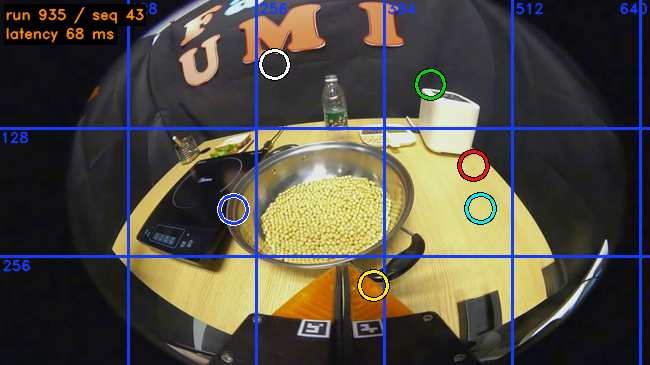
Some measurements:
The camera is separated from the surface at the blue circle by 23 centimetres.
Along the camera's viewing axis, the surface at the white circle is 60 centimetres out.
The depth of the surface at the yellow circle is 10 centimetres.
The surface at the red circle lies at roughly 35 centimetres from the camera.
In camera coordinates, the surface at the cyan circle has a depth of 24 centimetres.
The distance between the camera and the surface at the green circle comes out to 60 centimetres.
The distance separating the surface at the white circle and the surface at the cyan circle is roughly 86 centimetres.
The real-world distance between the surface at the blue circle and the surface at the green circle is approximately 86 centimetres.
